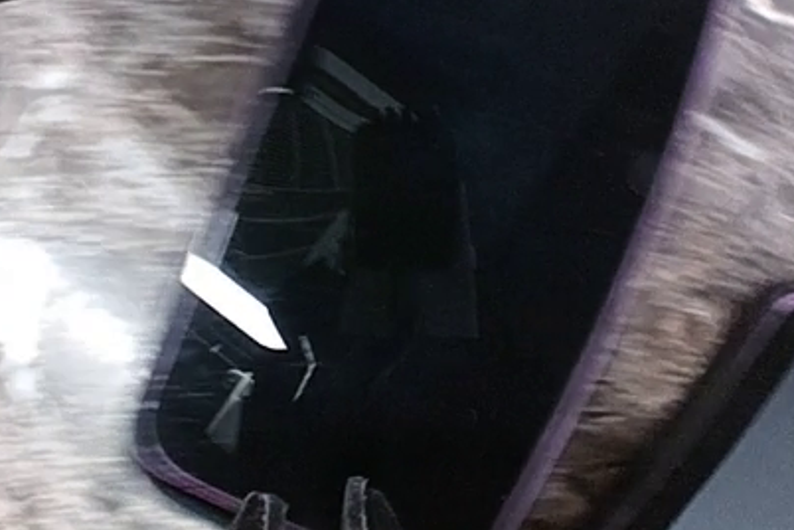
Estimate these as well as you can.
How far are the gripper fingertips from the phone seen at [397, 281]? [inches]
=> 1.7 inches
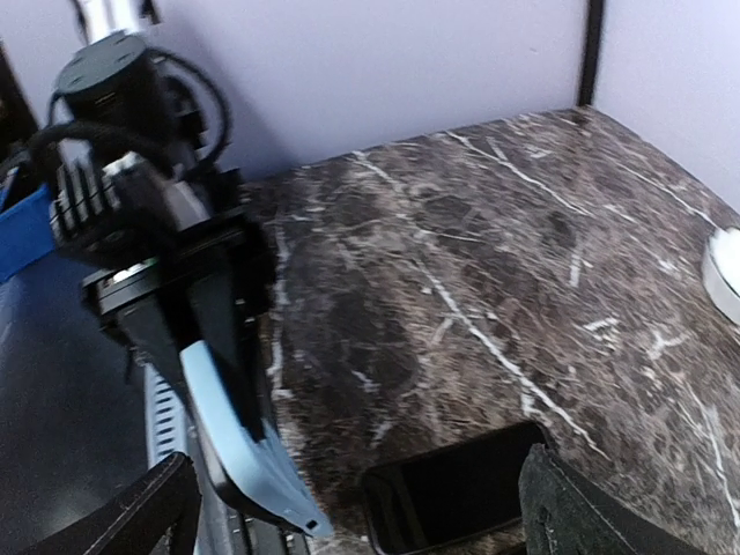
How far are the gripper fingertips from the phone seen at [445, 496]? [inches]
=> 7.9 inches
